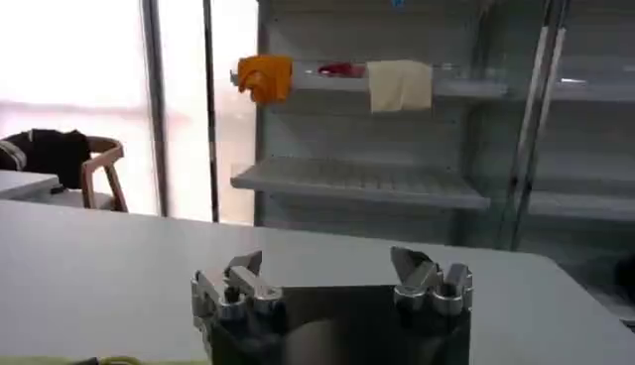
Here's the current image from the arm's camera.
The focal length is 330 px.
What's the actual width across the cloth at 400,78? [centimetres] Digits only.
19.4
